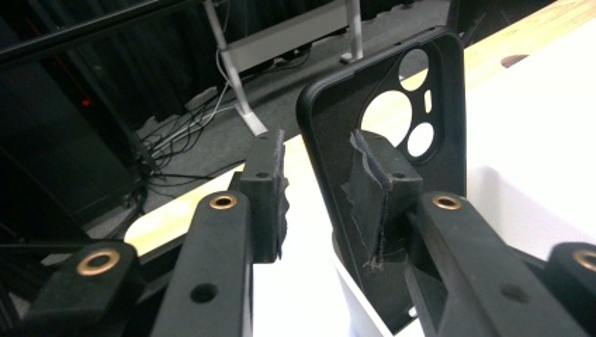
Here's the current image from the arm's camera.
Question: Which one is farther, camera-wise: point (87, 121) or point (450, 205)? Use a full sentence.
Answer: Of point (87, 121) and point (450, 205), the one with the larger depth is point (87, 121).

Question: Guess how far point (324, 281) is from the lens. (in inches) Use a full sentence.
Answer: Relative to the camera, point (324, 281) sits at a depth of 8.9 inches.

Question: Could you check which is nearer to the camera, point (288, 146) or point (494, 160)? Use a full sentence.
Answer: Weighing point (288, 146) against point (494, 160) for camera distance, the nearer is point (494, 160).

